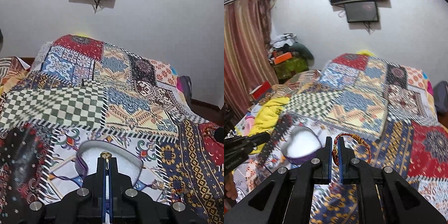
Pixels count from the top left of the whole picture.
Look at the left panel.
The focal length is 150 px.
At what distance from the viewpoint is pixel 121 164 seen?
0.221 meters

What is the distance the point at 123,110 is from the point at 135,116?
3.2 centimetres

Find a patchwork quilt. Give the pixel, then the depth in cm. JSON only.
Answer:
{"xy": [132, 103], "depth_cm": 35.9}

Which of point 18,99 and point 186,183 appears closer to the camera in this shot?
point 186,183

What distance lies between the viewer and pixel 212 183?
0.245 metres

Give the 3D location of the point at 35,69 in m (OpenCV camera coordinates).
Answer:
(-0.283, -0.163, 0.505)

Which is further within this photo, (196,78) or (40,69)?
(196,78)

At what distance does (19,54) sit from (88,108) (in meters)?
1.509

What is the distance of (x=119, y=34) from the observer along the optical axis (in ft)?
4.441

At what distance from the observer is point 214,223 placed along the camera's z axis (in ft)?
0.548

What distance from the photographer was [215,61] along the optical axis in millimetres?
1530

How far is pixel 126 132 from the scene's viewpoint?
29.8 centimetres

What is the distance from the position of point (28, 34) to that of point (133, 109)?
1.465m

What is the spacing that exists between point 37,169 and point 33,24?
1.503 metres

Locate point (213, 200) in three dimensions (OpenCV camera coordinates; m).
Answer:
(0.203, 0.168, 0.212)

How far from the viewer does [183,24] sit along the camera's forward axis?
4.198 feet

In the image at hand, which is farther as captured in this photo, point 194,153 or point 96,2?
point 96,2

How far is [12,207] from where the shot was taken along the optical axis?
0.516ft
